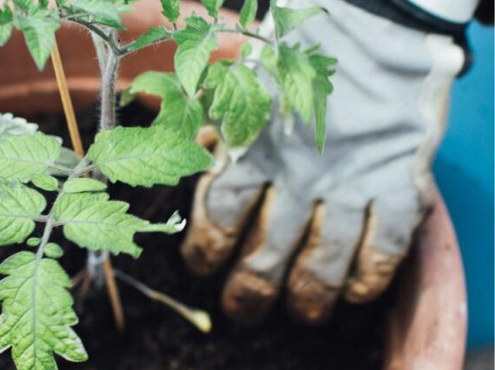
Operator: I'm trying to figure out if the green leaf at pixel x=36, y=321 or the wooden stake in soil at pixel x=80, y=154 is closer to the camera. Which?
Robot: The green leaf.
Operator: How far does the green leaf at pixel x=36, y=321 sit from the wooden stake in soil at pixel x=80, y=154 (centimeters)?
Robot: 14 cm.
